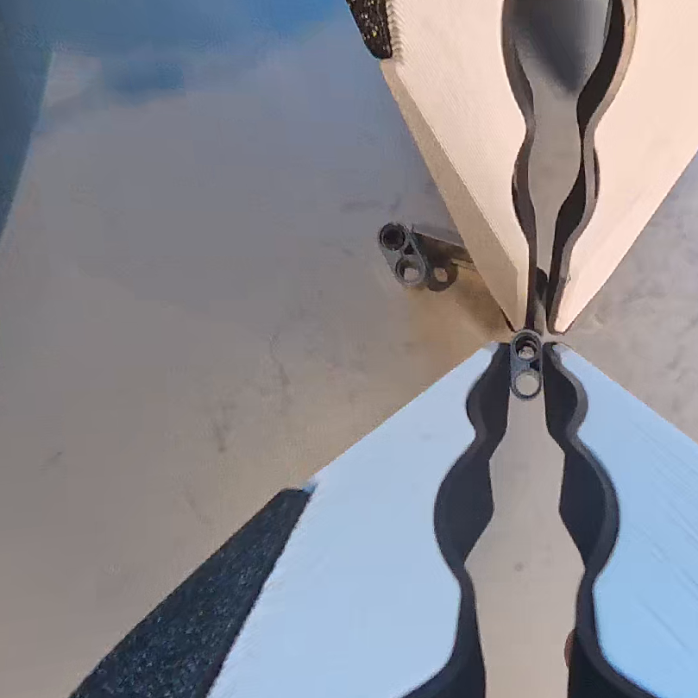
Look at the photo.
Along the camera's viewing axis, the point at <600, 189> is 0.127 meters out.
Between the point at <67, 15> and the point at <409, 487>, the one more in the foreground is the point at <409, 487>.
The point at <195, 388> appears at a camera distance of 0.199 meters.
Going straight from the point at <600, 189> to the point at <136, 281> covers 0.127 meters.
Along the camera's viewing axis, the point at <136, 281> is 0.206 meters out.
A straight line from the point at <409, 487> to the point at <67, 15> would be 0.178 meters long.
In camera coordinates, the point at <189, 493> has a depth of 0.196 meters.
